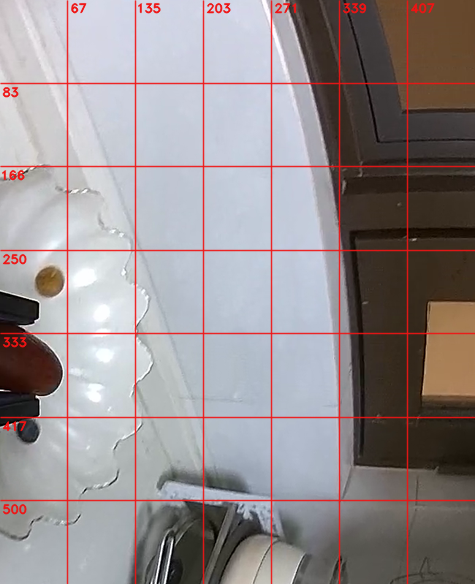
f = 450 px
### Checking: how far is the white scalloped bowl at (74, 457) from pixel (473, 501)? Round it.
around 52 cm

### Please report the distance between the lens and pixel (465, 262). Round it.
around 42 cm

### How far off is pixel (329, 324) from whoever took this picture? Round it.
around 43 cm

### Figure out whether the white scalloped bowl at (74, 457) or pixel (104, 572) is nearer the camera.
the white scalloped bowl at (74, 457)

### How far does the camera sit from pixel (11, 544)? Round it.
around 32 cm

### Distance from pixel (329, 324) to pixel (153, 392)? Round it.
around 24 cm

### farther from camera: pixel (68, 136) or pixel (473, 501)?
pixel (473, 501)

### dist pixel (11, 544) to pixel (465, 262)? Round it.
around 52 cm

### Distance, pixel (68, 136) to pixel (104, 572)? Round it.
around 49 cm

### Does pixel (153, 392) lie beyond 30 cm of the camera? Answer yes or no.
yes

